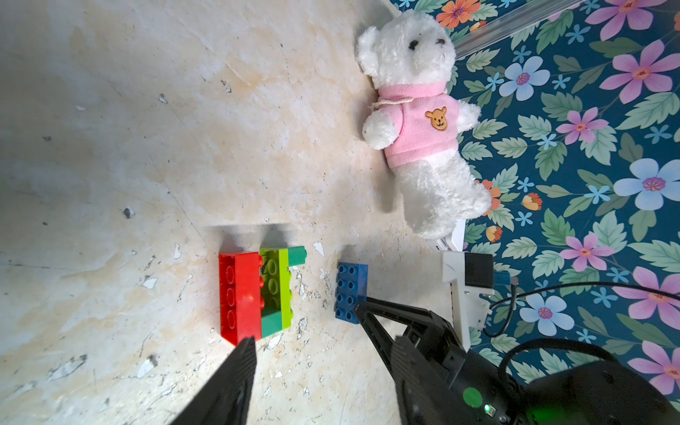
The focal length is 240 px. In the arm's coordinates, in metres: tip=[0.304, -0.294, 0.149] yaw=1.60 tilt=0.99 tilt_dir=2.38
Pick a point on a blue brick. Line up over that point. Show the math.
Blue brick: pixel (349, 290)
Where the gripper would land: (202, 303)
Offset right in the picture ≈ 0.157 m
Offset up in the picture ≈ -0.006 m, after correcting for the viewing angle (in raw pixels, the point is above the landing spot)
Picture right, in the arm's axes = (cos(yaw), sin(yaw)) = (cos(1.60), sin(1.60)) = (-0.029, 1.000)
Picture up, in the arm's axes = (-sin(yaw), cos(yaw)) = (-1.000, -0.029)
Move = offset right · picture right + offset up · picture up = 0.157 · (-0.029, 1.000) + (-0.006) · (-1.000, -0.029) = (0.001, 0.157) m
New position = tip + move = (0.304, -0.294) + (0.001, 0.157) = (0.305, -0.137) m
Length of the move = √(0.001² + 0.157²) = 0.157 m
Already lined up (within 0.02 m)? 0.157 ≥ 0.02, so no
